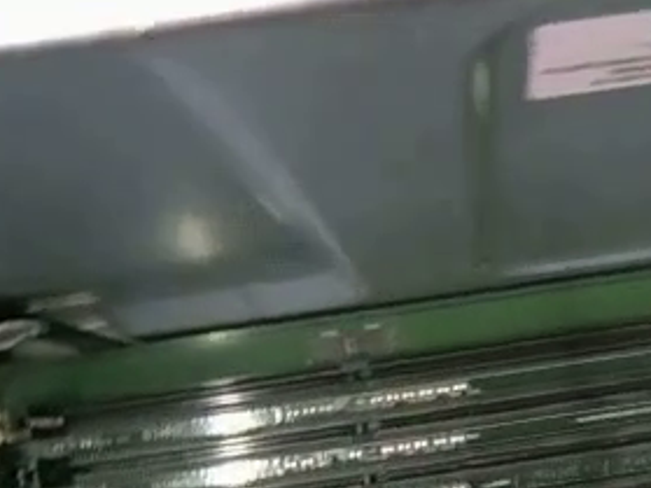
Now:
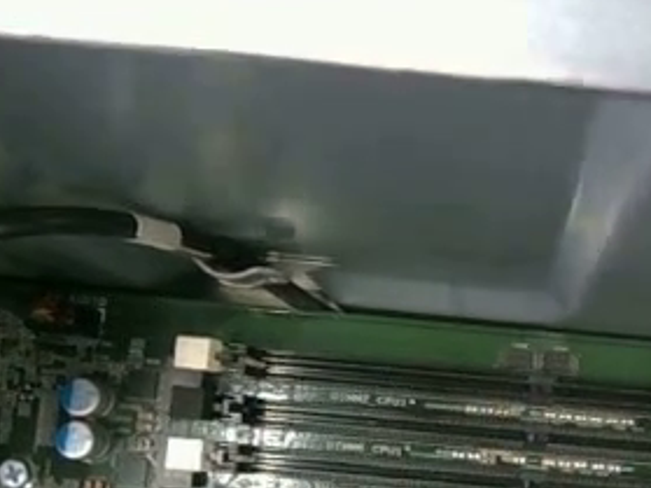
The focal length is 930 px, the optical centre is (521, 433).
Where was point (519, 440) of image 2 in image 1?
[349, 434]
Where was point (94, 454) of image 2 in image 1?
out of view
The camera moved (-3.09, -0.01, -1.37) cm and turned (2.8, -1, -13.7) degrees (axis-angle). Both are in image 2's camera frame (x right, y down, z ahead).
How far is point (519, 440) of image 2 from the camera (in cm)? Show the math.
Same point in image 1: (349, 434)
Lens distortion: small
Without the rotation = (349, 434) rotated by (-2.8, 1, 13.7) degrees = (365, 440)
Parallax in x = 365 - 519 = -154 px
Pixels from centre = 365 - 521 = -156 px
Depth = (focal length · move right - pixels from centre · move ahead) / parallax = (930 · (-3.09) - (-156) · (-1.37)) / (-154) = (-2873.7 - 213.72) / (-154) = -3087.42 / (-154) = 20.0 cm
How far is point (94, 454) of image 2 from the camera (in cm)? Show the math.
Same point in image 1: out of view, so can't triangulate
Estimated depth ≈ 19.4 cm
